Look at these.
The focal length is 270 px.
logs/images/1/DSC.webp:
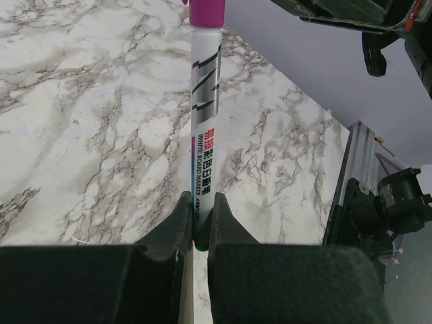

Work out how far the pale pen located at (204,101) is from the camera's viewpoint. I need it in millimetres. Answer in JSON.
{"result_mm": 94}
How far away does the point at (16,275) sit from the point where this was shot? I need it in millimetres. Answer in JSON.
{"result_mm": 35}
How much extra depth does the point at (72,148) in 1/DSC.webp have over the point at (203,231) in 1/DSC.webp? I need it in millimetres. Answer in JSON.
{"result_mm": 218}
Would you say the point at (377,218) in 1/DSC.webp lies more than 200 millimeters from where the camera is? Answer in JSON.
{"result": true}
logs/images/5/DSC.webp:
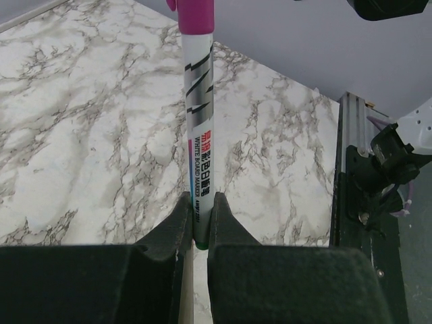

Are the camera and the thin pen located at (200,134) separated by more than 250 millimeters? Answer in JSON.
{"result": false}
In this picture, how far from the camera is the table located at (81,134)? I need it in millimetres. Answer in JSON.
{"result_mm": 423}
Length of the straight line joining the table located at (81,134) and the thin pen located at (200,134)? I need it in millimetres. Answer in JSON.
{"result_mm": 390}
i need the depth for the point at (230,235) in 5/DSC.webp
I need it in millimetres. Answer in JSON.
{"result_mm": 89}
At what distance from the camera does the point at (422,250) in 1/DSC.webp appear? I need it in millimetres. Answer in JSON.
{"result_mm": 566}
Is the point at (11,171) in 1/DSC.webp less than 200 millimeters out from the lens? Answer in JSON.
{"result": false}
